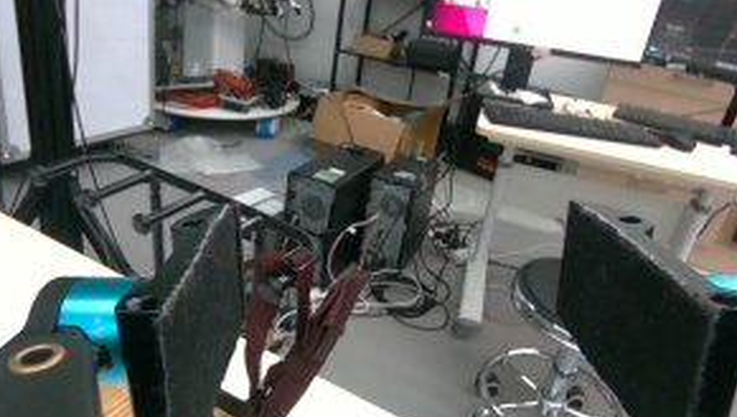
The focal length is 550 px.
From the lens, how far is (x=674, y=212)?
1.703m

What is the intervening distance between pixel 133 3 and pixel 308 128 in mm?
1153

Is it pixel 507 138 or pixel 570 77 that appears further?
pixel 570 77

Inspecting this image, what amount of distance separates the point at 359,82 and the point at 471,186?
107.8cm

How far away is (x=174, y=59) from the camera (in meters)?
2.974

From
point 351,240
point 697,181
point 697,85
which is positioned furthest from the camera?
point 697,85

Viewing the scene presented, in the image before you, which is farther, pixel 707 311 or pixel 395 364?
pixel 395 364

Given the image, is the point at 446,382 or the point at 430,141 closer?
the point at 446,382

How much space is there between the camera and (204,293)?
80 mm

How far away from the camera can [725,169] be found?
52.16 inches

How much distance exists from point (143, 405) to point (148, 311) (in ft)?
0.040

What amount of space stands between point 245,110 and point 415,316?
1.674 metres

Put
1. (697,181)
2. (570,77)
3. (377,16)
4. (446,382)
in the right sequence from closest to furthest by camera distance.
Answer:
(697,181), (446,382), (570,77), (377,16)

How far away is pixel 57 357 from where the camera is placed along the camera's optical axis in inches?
2.33

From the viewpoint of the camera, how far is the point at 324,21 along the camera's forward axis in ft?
10.850

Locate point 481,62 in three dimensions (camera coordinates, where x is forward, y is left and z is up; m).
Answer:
(2.983, -0.596, 0.776)

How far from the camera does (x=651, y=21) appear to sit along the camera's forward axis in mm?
1486

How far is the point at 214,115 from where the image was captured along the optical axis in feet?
9.166

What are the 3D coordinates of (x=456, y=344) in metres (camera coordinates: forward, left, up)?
(1.635, -0.257, -0.403)

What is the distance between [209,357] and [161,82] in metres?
3.092

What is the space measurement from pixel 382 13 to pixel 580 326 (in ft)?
10.844

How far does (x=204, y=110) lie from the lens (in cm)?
280.7

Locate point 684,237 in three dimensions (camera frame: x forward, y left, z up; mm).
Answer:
(1692, -948, -89)
